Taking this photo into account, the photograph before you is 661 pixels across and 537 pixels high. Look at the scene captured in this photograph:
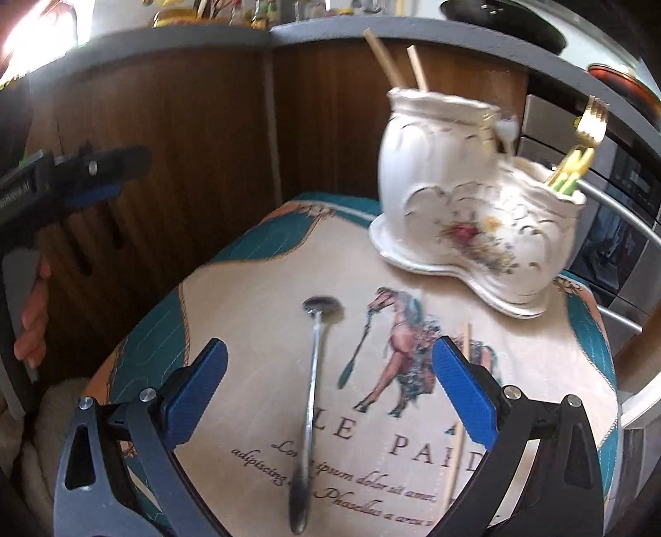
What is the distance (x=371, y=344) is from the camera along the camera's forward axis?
0.557 ft

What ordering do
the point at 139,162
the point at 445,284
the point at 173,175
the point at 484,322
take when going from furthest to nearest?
1. the point at 173,175
2. the point at 445,284
3. the point at 484,322
4. the point at 139,162

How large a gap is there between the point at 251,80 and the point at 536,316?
557mm

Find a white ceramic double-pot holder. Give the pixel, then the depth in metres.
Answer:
(475, 215), 0.151 metres

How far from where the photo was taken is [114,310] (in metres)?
0.275

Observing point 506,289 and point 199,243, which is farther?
point 199,243

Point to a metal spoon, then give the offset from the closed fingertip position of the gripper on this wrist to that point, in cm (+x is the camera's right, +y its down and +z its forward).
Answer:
[312, 397], offset (-1.0, 4.0, 1.2)

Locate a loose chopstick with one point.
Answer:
[459,430]

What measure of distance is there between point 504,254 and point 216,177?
0.437 metres

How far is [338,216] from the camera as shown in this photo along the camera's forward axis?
287 millimetres

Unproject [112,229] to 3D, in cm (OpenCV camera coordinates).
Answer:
(-28.9, -5.6, 24.8)

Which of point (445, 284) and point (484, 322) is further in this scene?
point (445, 284)

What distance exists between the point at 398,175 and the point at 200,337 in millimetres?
187

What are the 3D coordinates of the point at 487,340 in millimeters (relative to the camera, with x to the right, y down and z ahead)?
(124, 54, 164)

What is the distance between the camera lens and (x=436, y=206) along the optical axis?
15.9 cm

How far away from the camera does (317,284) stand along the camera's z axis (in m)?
0.215

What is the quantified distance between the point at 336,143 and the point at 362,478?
0.496 meters

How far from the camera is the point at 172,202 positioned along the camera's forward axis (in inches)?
13.09

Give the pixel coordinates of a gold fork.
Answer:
[591,120]

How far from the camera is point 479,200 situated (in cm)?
14.5

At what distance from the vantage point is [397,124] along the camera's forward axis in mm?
153
